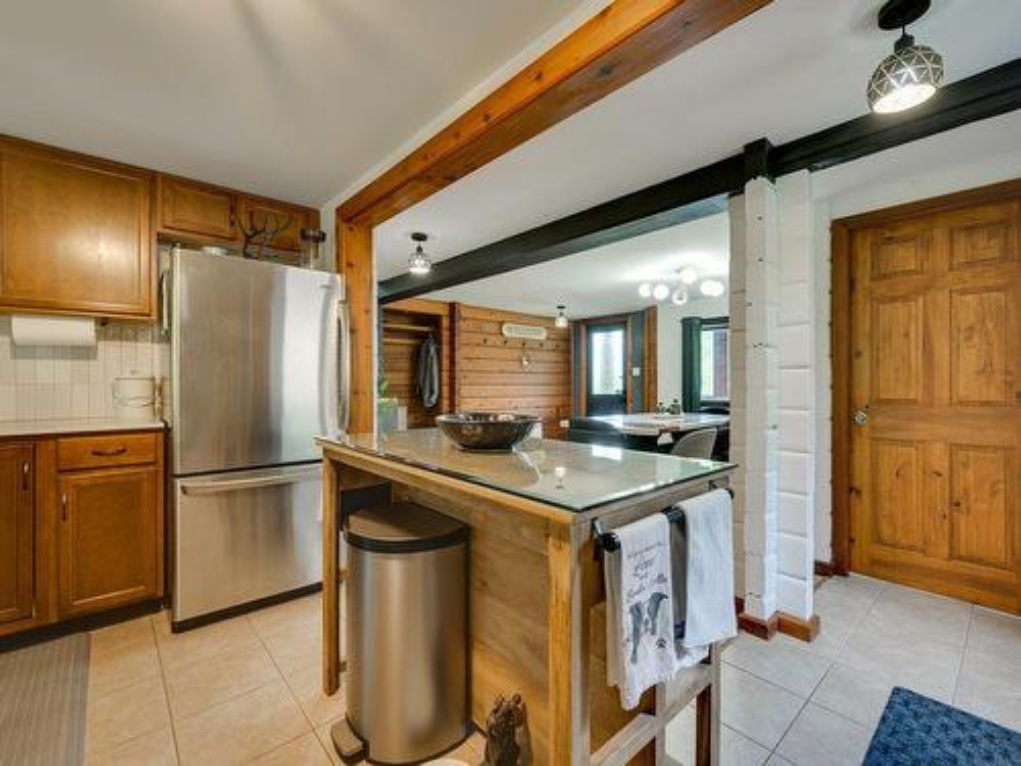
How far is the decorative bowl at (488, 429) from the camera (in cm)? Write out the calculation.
Opposite edges: (436, 422), (538, 422)
True span ≈ 33.0 cm
Span in the image = 538 - 436 = 102 px
Focal length ≈ 480 px
Depth = focal length × true span / span in the image = 480 × 33.0 / 102 = 155.3 cm
